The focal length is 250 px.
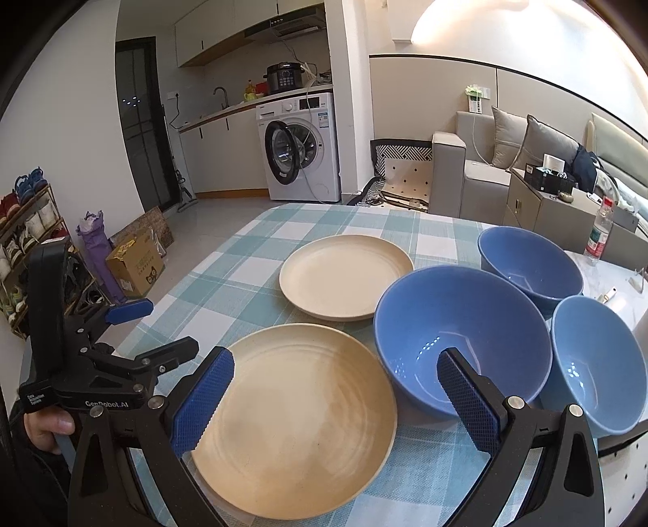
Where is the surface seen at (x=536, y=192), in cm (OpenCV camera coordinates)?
(69.7, -30.3, 61.2)

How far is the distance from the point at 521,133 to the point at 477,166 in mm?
469

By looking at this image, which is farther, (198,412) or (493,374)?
(493,374)

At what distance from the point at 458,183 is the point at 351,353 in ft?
4.254

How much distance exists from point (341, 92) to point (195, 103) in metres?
1.897

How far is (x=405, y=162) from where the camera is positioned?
190.8 cm

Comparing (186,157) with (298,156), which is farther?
(186,157)

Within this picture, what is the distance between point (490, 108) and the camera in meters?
1.293

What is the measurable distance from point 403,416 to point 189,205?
2.837 m

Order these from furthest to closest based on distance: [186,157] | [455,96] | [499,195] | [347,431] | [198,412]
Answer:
[186,157] > [455,96] > [499,195] > [347,431] > [198,412]

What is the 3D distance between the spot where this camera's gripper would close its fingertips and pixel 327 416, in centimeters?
12.3

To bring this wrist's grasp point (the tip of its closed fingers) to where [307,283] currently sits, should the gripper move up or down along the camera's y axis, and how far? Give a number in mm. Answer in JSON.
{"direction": "up", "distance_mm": 31}

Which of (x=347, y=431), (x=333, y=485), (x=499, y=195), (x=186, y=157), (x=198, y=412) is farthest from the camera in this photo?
(x=186, y=157)

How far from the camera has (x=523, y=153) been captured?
3.501 feet

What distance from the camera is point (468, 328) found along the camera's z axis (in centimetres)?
24.6

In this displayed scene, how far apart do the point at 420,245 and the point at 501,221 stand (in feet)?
3.652

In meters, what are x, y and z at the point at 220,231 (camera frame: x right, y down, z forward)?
(-0.852, -0.359, 1.681)

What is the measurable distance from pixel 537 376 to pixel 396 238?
36.3cm

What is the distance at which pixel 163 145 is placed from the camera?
183.4 centimetres

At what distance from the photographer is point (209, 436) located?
0.618 ft

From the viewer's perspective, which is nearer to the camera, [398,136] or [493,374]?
[493,374]

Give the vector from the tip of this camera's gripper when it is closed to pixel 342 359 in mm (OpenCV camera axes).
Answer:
(7, 46, 121)

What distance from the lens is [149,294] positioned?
3.783 ft

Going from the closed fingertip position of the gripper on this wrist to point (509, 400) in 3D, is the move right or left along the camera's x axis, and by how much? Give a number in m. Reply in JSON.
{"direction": "right", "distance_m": 0.060}

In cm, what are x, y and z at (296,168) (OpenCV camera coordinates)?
(-24.4, -70.6, 145.7)

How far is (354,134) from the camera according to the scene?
147.0 centimetres

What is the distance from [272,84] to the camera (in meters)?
1.405
